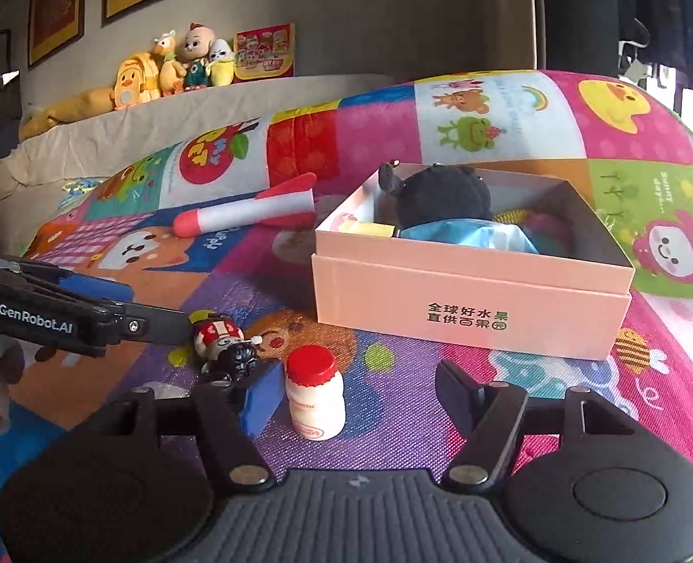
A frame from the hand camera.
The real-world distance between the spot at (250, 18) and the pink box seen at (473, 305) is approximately 140.4 cm.
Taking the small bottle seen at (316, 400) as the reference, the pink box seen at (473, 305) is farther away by 5.7 cm.
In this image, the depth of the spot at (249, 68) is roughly 117.7 cm.
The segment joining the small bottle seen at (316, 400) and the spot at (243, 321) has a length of 12.5 cm.
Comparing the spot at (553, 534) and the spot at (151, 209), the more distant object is the spot at (151, 209).
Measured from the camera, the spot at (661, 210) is 31.6 cm away.
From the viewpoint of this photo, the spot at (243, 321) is 25.7 cm away.
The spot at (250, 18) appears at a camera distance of 110.1 cm.
